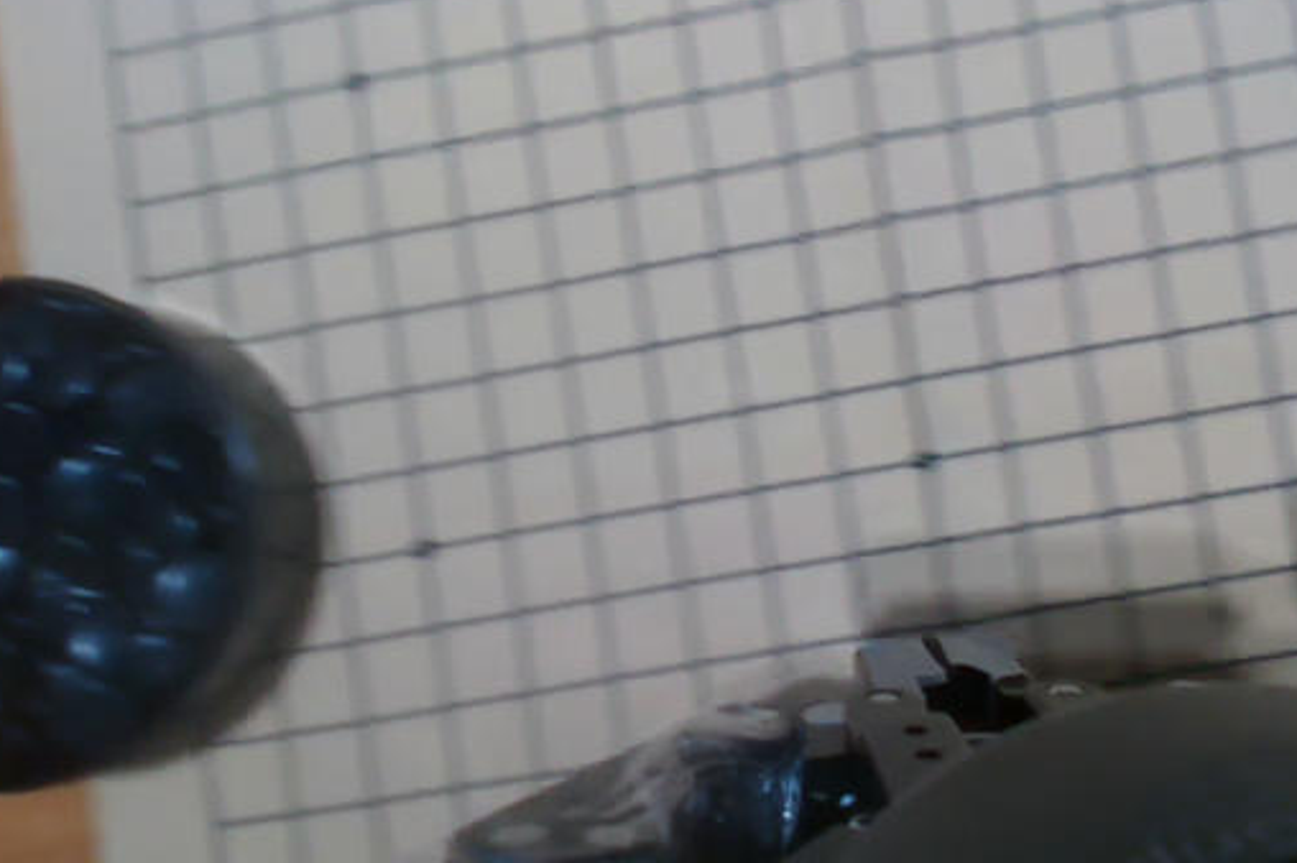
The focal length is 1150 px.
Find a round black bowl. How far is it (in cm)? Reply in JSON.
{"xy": [113, 496], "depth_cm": 29.5}
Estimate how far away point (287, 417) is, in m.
0.33
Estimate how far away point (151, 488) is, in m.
0.29
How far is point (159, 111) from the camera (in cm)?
33.7
